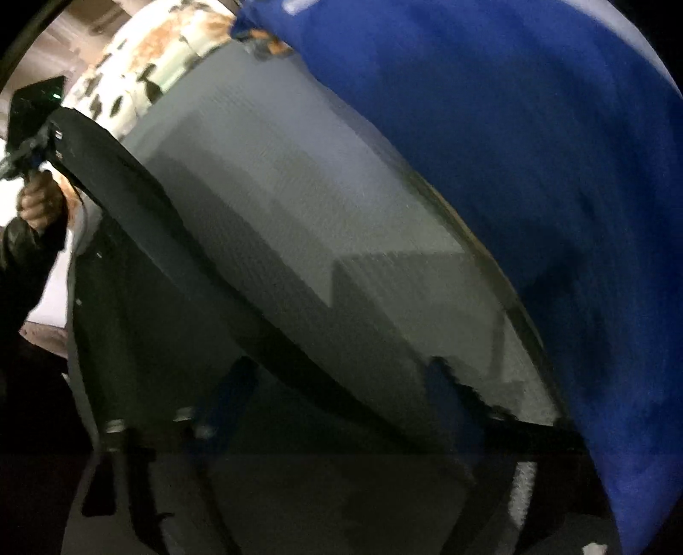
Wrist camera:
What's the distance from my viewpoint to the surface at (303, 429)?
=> 4.9 inches
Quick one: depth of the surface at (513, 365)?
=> 4.1 inches
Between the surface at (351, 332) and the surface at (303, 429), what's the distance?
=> 2.3 inches
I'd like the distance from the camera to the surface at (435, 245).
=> 5.0 inches
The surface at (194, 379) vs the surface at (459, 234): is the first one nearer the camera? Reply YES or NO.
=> NO
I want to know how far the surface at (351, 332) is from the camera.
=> 5.2 inches
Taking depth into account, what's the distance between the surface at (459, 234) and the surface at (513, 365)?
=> 2.9 inches
